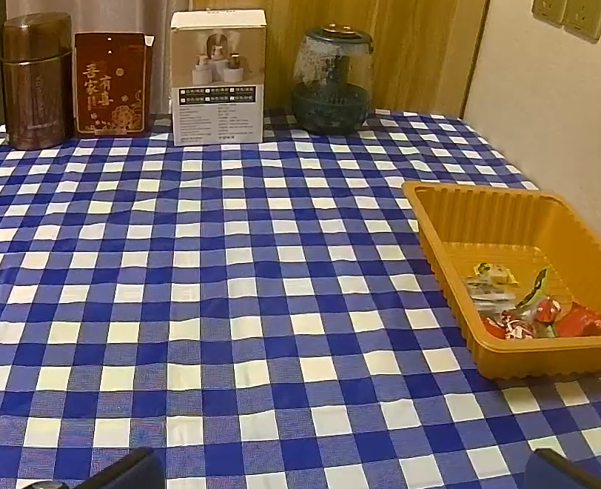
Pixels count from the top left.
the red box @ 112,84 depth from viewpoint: 0.76 metres
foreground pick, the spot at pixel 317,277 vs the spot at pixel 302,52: the spot at pixel 317,277
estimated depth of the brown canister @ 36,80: 0.72 metres
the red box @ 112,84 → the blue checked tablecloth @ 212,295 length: 0.42 metres
